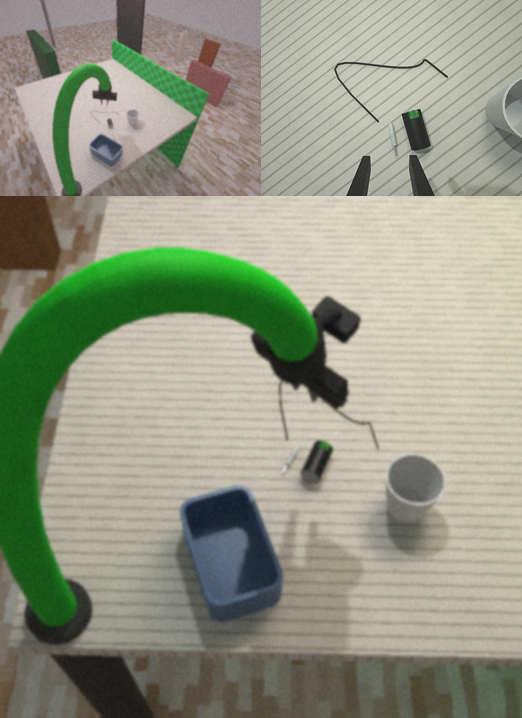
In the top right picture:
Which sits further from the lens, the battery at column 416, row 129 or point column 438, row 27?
point column 438, row 27
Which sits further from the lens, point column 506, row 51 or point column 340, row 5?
point column 340, row 5
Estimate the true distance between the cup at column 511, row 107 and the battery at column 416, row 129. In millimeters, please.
165 millimetres
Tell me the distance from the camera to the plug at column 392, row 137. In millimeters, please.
285 millimetres
